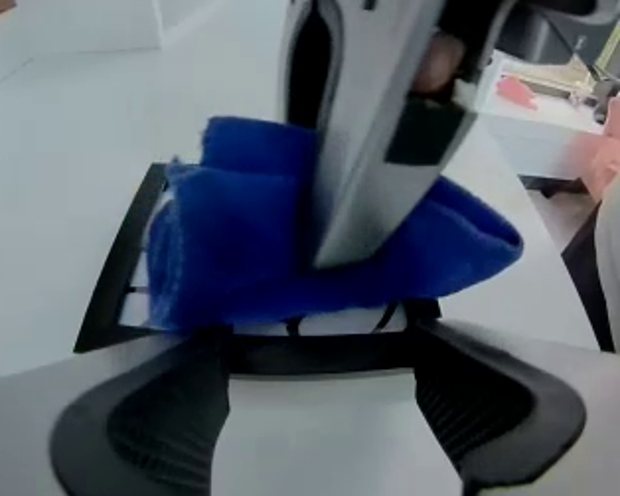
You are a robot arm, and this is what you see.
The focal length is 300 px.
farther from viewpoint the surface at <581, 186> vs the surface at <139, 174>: The surface at <581, 186>.
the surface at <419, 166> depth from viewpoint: 89 millimetres.
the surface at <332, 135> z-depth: 90 millimetres.
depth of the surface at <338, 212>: 98 millimetres.
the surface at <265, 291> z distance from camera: 111 millimetres.
